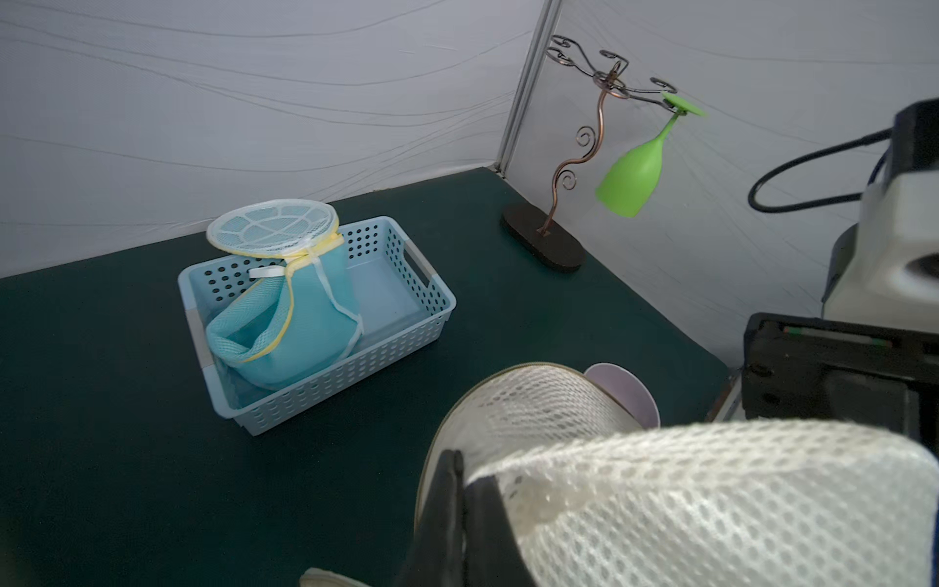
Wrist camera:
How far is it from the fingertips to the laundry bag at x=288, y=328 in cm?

Something like 35.4 cm.

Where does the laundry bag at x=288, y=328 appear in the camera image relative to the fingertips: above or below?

The laundry bag at x=288, y=328 appears above the fingertips in the camera image.

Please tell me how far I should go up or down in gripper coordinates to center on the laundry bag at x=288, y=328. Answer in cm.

It's 12.9 cm down in the gripper's frame.

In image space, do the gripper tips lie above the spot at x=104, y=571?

Yes.

